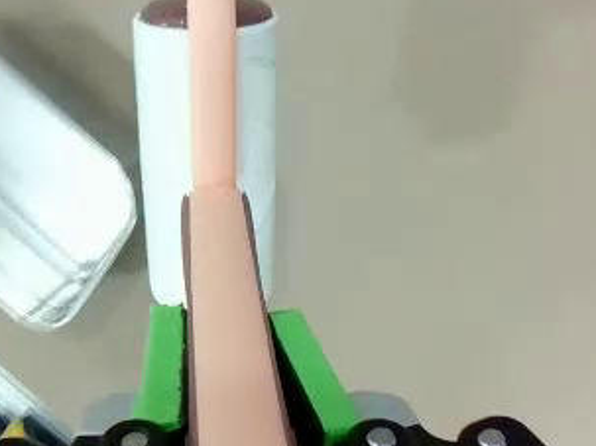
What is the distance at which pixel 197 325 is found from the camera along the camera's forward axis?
0.445 feet

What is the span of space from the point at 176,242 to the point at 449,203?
21.7 centimetres

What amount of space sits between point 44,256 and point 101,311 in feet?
0.177

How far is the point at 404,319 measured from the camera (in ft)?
1.360

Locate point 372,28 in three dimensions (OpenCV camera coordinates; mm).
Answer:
(40, -101, 361)

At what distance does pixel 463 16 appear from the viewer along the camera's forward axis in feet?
1.140

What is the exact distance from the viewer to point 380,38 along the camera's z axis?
0.362m

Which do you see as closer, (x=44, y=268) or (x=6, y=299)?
(x=6, y=299)

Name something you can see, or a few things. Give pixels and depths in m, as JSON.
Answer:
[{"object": "handle", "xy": [229, 342], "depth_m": 0.132}, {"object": "roll", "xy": [164, 134], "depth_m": 0.191}]

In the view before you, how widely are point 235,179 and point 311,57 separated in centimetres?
20.8

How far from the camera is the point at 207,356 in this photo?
5.04 inches

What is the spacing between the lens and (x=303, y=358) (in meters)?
0.134

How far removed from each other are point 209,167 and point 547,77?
0.235 metres

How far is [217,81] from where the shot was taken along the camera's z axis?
0.560ft

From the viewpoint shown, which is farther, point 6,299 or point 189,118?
point 6,299

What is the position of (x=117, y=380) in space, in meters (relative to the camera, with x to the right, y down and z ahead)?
(-0.127, 0.113, 0.487)

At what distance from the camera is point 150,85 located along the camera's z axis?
7.38 inches

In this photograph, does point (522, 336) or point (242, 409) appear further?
point (522, 336)
